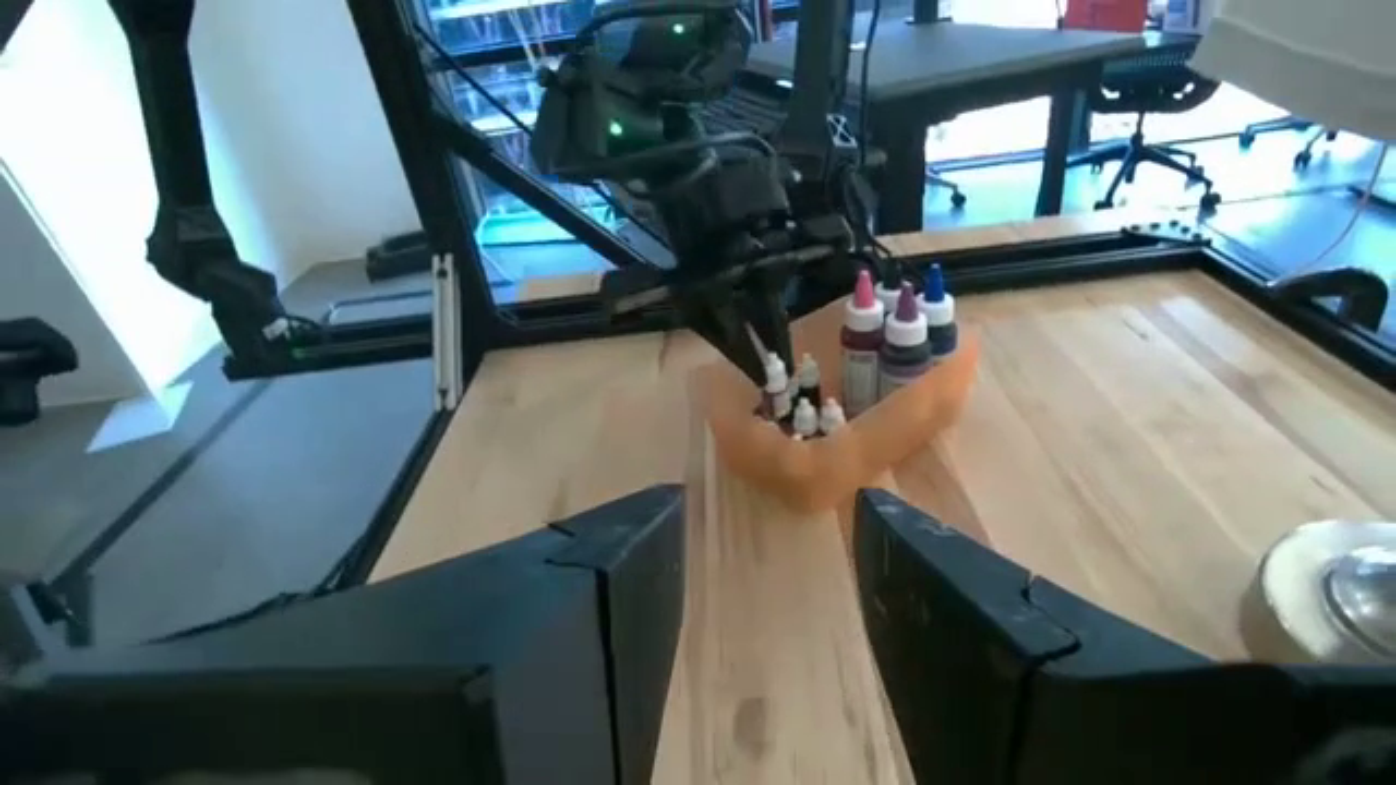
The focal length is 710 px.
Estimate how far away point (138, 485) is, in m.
2.111
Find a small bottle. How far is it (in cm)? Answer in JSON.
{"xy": [904, 360], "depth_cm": 47.8}
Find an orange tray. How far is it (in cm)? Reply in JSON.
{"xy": [816, 469], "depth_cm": 45.3}
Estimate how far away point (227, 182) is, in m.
3.168
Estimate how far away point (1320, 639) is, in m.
0.309
